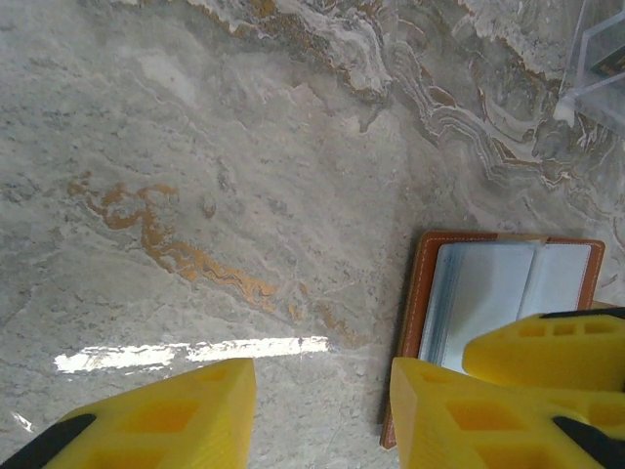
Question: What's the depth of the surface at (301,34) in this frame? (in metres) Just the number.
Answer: 0.122

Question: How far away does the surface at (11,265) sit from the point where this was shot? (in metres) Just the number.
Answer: 0.097

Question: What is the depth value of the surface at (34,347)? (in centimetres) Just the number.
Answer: 10.4

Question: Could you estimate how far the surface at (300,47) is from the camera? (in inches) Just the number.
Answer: 4.8

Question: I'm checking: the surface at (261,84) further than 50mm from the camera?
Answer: yes

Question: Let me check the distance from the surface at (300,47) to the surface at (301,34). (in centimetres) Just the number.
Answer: 0.4

